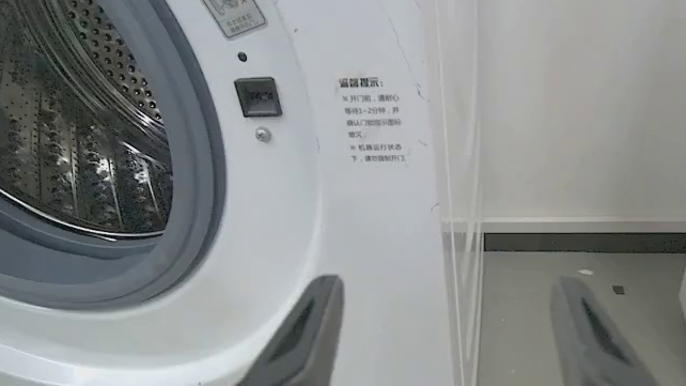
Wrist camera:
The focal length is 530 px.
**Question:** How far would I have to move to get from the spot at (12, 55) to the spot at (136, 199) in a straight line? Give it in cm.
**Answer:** 21.3 cm.

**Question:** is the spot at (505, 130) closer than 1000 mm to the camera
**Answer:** Yes.

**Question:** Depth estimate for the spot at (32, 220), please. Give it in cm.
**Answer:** 53.4 cm.

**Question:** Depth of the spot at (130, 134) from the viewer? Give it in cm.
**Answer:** 72.6 cm.

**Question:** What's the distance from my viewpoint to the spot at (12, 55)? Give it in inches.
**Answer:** 27.8 in.

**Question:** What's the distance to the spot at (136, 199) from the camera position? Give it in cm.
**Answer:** 71.2 cm.

